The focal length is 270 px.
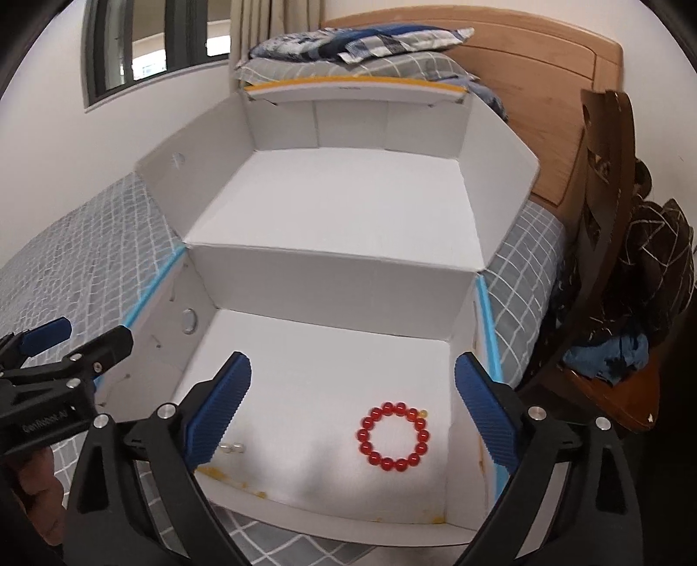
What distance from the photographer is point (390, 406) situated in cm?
25.3

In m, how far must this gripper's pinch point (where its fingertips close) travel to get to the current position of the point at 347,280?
0.15

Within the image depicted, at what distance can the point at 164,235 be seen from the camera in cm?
54.0

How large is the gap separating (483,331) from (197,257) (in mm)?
318

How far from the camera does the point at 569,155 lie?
47.6 centimetres

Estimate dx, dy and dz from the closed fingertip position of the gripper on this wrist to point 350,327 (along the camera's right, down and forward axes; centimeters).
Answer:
(-0.8, 1.8, 20.2)

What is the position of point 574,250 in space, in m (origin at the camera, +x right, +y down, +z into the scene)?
(0.479, -0.073, 0.440)

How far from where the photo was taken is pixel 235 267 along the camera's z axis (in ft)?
0.94

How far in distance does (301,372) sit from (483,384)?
0.801 ft

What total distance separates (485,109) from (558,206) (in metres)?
0.53

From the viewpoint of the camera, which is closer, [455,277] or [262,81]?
[455,277]

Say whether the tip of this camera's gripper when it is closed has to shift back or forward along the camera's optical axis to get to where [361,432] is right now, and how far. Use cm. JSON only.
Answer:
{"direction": "forward", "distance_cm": 10.9}

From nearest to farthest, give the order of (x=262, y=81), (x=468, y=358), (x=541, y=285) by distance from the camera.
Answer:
(x=468, y=358) → (x=541, y=285) → (x=262, y=81)

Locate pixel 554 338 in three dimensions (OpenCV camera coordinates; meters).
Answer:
(0.398, 0.109, 0.423)

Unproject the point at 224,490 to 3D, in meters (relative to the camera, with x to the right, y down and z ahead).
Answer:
(-0.133, 0.208, 0.187)

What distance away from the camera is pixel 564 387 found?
1.368 feet

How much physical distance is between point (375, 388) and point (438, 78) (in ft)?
1.96

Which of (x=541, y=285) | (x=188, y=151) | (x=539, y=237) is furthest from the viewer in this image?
(x=539, y=237)

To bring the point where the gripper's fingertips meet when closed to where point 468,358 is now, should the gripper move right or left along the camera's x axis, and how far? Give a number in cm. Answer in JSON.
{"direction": "right", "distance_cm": 4.5}

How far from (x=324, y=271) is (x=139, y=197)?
2.909 feet

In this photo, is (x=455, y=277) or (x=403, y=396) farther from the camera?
(x=403, y=396)

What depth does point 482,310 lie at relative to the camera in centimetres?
21.4

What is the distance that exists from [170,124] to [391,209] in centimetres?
113.1

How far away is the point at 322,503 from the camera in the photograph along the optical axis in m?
0.19

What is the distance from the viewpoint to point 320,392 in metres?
0.28

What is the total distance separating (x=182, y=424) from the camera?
60 mm

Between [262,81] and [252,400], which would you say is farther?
[262,81]
